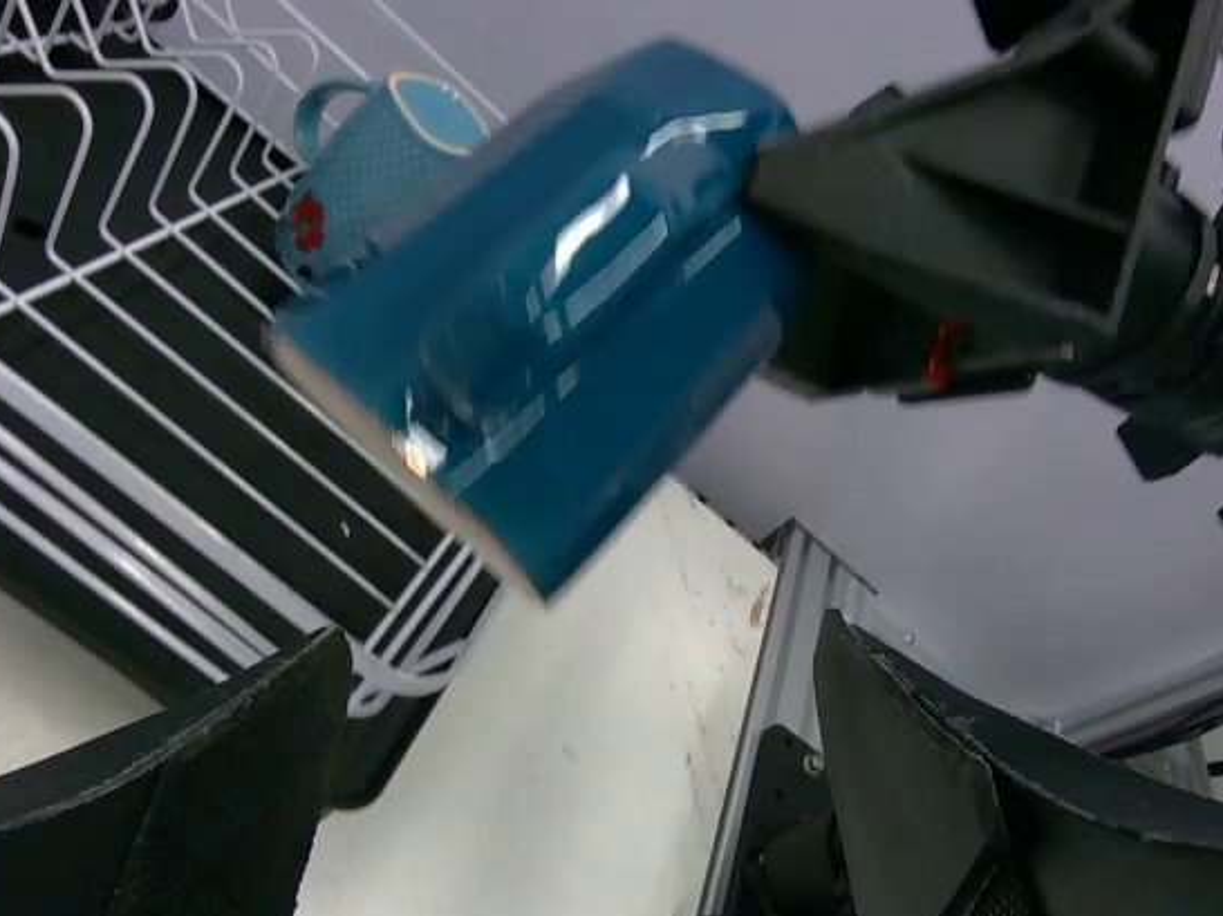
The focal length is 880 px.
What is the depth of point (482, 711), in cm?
44.7
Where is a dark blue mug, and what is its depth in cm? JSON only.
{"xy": [538, 346], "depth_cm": 15.2}
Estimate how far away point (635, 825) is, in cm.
47.1
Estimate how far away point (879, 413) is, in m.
0.63
